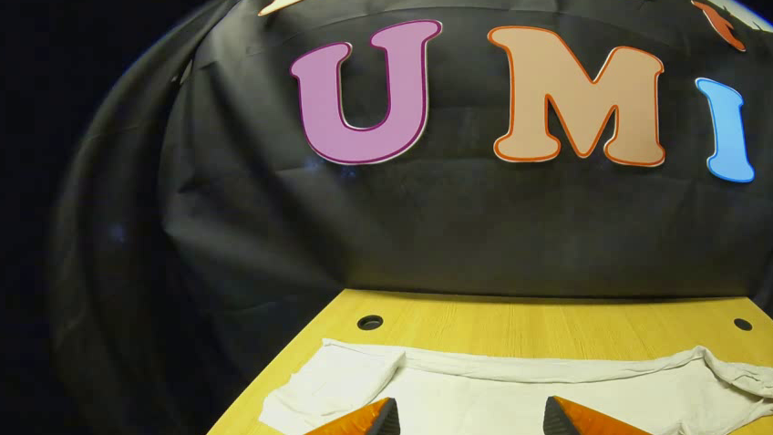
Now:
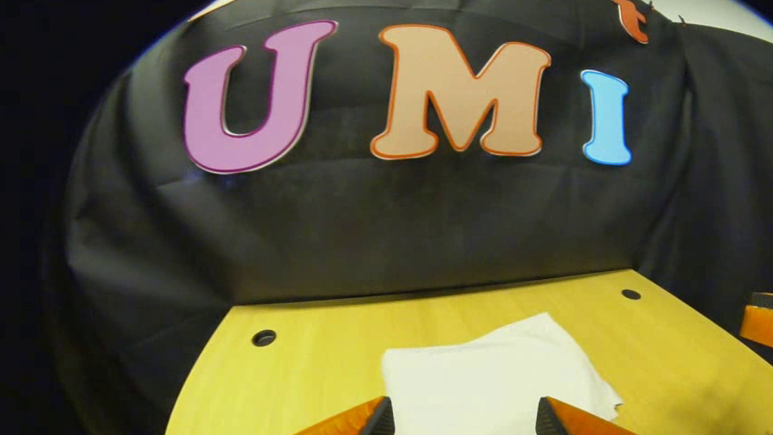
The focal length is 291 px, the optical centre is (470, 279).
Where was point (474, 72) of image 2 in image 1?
[590, 77]
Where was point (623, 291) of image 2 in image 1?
[736, 320]
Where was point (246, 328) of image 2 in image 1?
[354, 311]
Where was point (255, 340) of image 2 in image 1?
[361, 324]
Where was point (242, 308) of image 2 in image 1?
[354, 292]
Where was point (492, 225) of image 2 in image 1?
[614, 237]
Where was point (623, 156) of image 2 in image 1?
[747, 172]
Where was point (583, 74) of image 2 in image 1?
[698, 82]
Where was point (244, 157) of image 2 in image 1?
[367, 150]
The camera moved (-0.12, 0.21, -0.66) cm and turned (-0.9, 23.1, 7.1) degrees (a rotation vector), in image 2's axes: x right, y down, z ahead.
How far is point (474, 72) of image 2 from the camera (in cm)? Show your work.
In image 1: (590, 77)
Lens distortion: too large to triangulate
Depth by eye ≈ 38.0 cm
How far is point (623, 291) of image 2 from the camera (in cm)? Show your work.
In image 1: (736, 320)
Lens distortion: too large to triangulate
Depth by eye ≈ 70.4 cm
